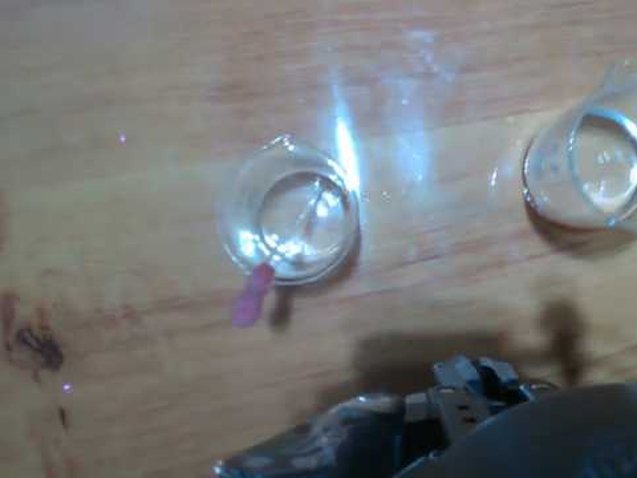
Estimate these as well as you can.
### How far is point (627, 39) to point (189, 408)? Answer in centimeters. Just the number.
37

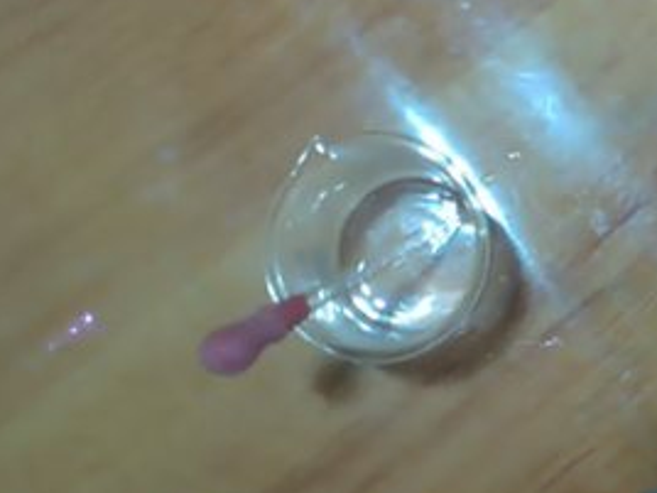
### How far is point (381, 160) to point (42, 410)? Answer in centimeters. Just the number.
16

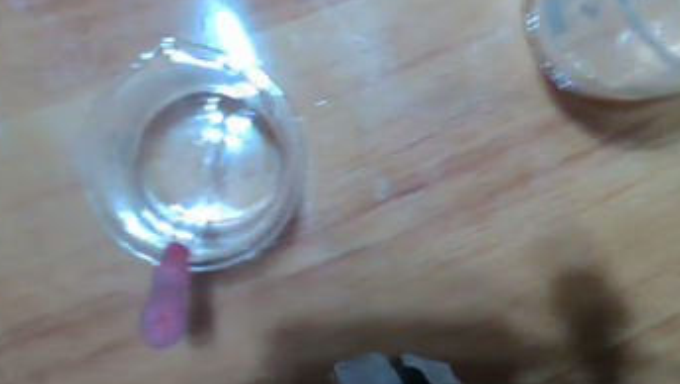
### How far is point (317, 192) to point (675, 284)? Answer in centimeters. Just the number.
15

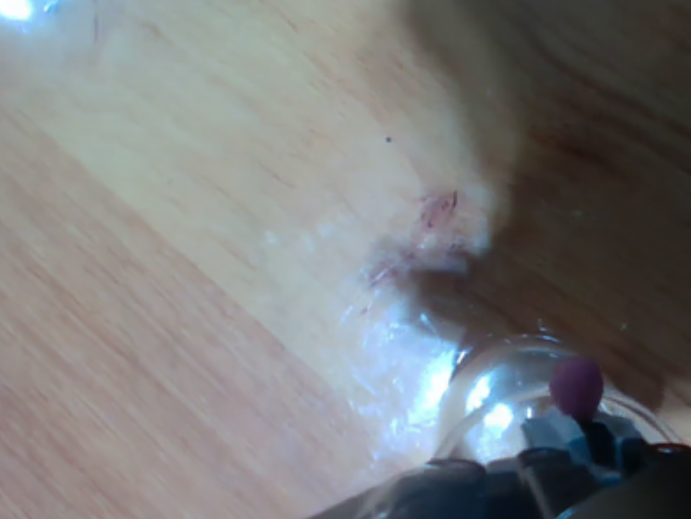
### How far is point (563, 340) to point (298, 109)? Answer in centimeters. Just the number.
14

